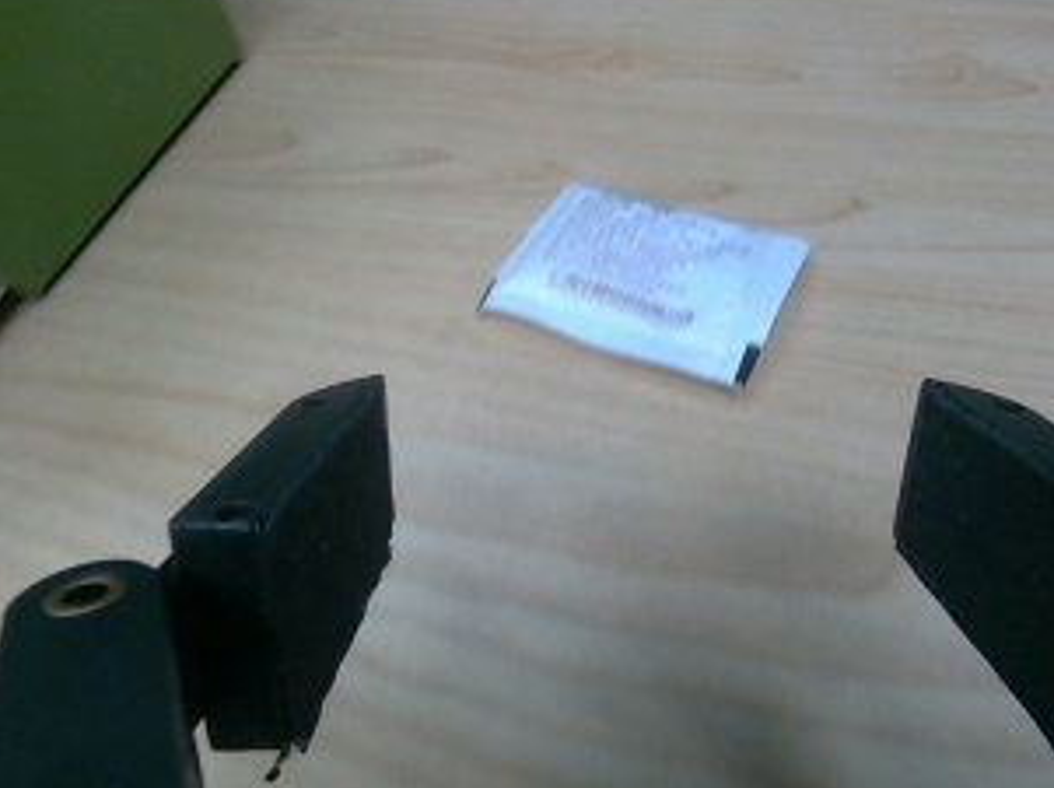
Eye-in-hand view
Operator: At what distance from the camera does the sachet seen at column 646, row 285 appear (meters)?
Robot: 0.178 m
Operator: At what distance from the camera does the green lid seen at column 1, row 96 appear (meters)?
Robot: 0.178 m
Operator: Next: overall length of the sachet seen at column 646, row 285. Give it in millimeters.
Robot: 64 mm
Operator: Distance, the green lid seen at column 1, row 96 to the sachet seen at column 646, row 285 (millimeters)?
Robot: 159 mm
